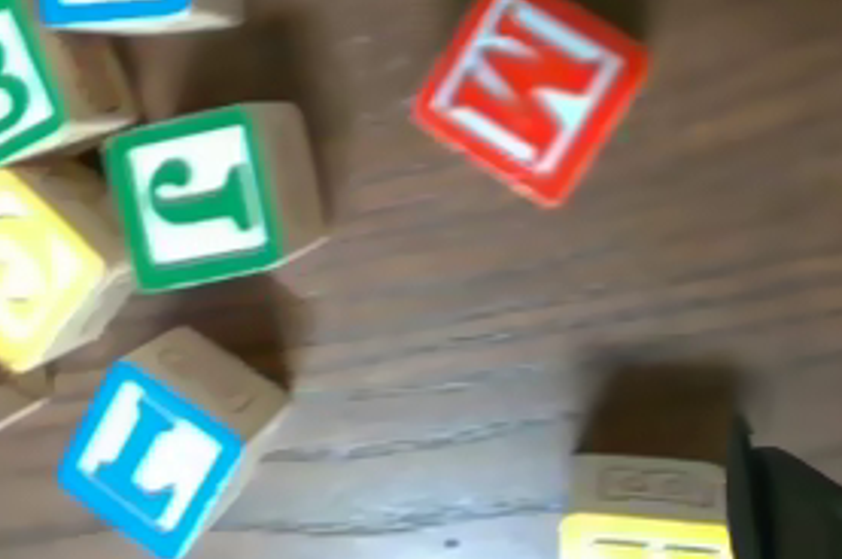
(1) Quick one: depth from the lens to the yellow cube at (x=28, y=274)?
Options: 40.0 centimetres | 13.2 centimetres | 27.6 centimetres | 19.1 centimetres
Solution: 19.1 centimetres
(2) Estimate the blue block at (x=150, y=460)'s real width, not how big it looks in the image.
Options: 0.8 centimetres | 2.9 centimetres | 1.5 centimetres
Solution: 2.9 centimetres
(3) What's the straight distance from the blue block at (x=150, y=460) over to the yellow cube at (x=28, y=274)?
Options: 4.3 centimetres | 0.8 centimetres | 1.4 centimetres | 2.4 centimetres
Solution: 4.3 centimetres
